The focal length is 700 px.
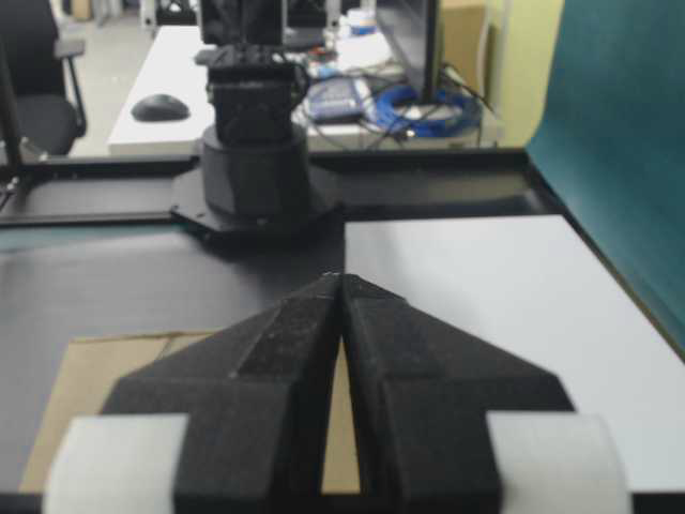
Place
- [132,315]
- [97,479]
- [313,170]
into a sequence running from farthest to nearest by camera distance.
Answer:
[313,170]
[132,315]
[97,479]

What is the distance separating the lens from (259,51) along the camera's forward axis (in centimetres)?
71.0

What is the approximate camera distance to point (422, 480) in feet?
0.25

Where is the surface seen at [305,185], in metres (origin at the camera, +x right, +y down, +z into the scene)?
(-0.038, -0.094, 0.810)

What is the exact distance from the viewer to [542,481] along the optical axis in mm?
71

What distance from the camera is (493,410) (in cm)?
7.9

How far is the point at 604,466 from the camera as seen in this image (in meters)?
0.07

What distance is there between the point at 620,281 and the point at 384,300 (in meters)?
0.65

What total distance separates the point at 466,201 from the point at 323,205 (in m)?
0.19

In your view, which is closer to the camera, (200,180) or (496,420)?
(496,420)

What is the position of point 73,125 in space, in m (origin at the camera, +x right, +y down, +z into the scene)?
(-0.719, -0.383, 1.888)

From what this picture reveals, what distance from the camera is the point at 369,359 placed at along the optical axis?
0.10 metres

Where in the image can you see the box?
(97, 387)

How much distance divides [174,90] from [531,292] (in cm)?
95.0

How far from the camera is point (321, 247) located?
0.77m

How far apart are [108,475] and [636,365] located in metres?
0.59

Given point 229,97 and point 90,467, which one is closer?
point 90,467

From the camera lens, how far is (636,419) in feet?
1.73
